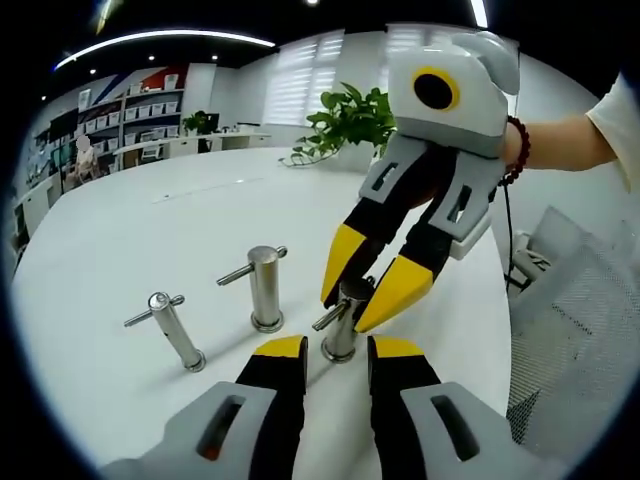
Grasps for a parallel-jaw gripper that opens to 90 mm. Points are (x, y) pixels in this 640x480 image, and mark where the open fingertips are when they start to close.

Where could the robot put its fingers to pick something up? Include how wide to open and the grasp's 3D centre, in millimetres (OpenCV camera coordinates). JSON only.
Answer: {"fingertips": [[232, 283], [301, 295]], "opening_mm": 50, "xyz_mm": [-47, 32, 138]}

